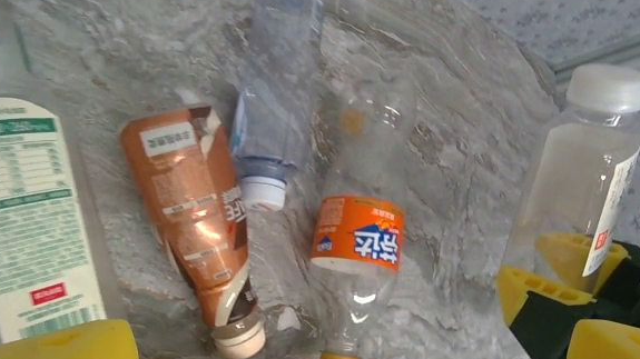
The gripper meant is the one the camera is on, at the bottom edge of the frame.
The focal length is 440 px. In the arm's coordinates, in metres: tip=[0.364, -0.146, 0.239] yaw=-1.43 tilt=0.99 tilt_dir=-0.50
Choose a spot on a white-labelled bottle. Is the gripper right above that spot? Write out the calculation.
White-labelled bottle: at (584, 180)
Going straight down, the gripper lands at: (95, 320)
Gap right in the picture ≈ 0.214 m
Gap up in the picture ≈ 0.084 m
Picture right, in the arm's axes = (cos(yaw), sin(yaw)) = (cos(-1.43), sin(-1.43)) = (0.140, -0.990)
Picture up, in the arm's axes = (-sin(yaw), cos(yaw)) = (0.990, 0.140)
Move = gap right × picture right + gap up × picture up = 0.214 × (0.140, -0.990) + 0.084 × (0.990, 0.140) = (0.113, -0.200) m
New position = tip + move = (0.364, -0.146) + (0.113, -0.200) = (0.477, -0.346) m
Length of the move = √(0.113² + (-0.200)²) = 0.230 m
Lined up (within 0.02 m)? 0.230 ≥ 0.02, so no
